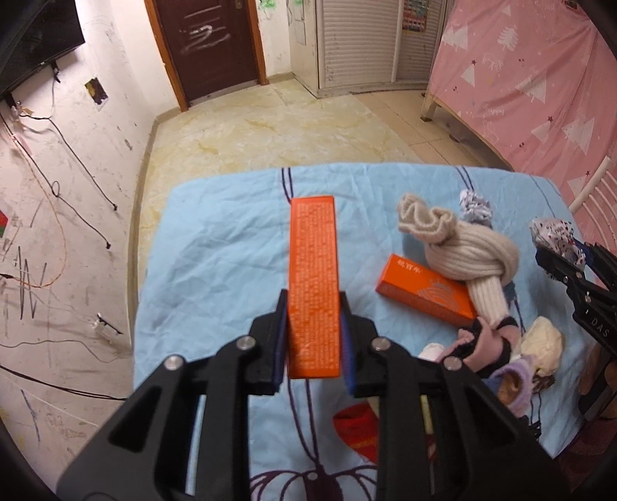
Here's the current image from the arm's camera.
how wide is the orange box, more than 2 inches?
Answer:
No
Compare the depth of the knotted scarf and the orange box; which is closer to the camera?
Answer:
The orange box
